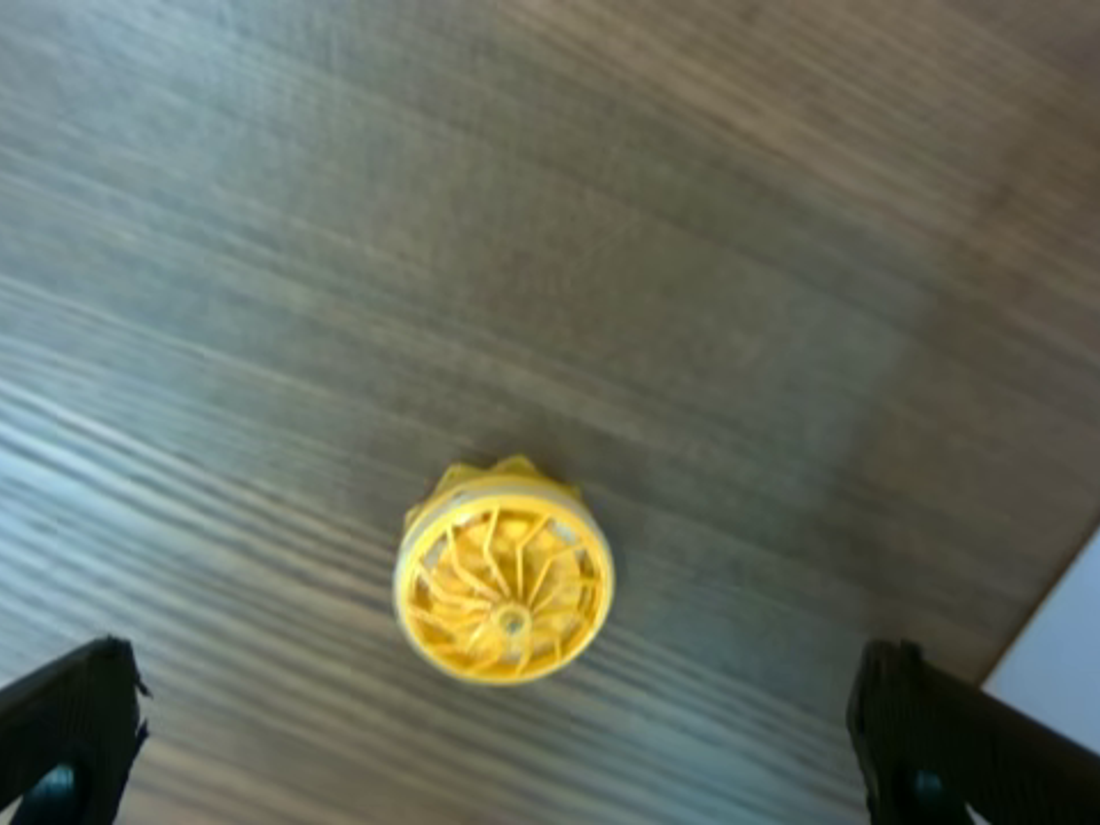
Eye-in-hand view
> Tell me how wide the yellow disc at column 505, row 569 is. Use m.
My estimate is 0.052 meters.
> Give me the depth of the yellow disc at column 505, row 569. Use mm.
It's roughly 170 millimeters from the lens.
